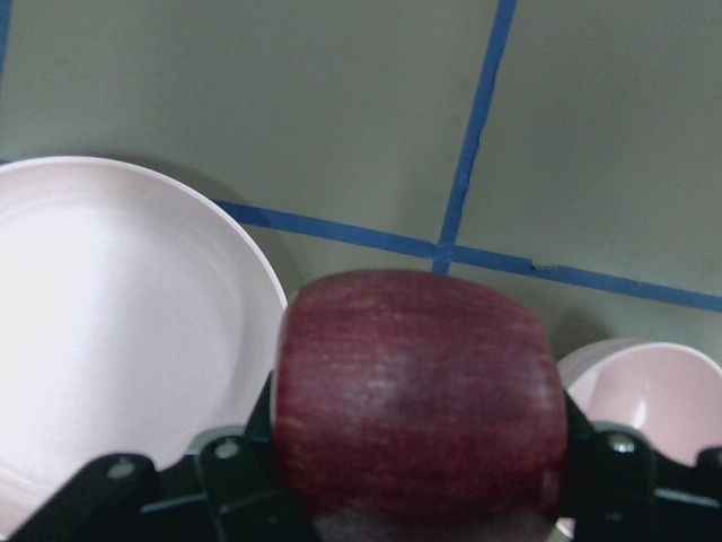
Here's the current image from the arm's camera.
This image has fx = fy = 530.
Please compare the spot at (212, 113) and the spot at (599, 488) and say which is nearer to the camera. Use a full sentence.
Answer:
Looking at the spot at (212, 113) and the spot at (599, 488), what sits nearer the lens is the spot at (599, 488).
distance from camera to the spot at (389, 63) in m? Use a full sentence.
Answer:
The distance from the camera to the spot at (389, 63) comes out to 0.273 meters.
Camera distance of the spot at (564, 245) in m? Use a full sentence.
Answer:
Seen from the camera, the spot at (564, 245) lies at a depth of 0.307 meters.
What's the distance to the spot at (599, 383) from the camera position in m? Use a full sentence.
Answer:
Seen from the camera, the spot at (599, 383) lies at a depth of 0.323 meters.
